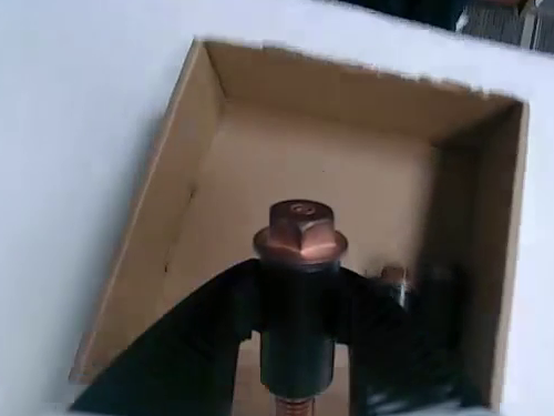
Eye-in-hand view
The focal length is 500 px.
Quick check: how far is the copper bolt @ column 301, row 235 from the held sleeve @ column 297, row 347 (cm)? Around 3 cm, point to point.
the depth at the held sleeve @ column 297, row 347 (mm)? It's about 124 mm away.
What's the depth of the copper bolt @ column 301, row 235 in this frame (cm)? The camera is 11 cm from the copper bolt @ column 301, row 235.
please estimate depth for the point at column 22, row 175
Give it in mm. I'd estimate 278 mm.
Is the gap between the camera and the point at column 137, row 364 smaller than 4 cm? no
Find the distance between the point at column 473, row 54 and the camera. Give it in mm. I'd estimate 278 mm.
